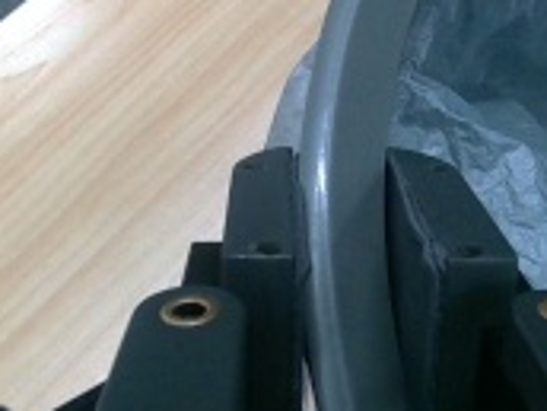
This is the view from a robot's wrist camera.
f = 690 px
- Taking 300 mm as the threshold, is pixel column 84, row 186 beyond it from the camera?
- yep
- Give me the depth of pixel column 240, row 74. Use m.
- 0.439 m
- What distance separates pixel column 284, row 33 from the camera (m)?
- 0.450 m
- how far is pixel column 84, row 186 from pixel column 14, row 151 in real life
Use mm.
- 51 mm
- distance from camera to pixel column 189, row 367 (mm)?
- 65 mm
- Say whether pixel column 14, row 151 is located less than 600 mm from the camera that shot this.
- yep
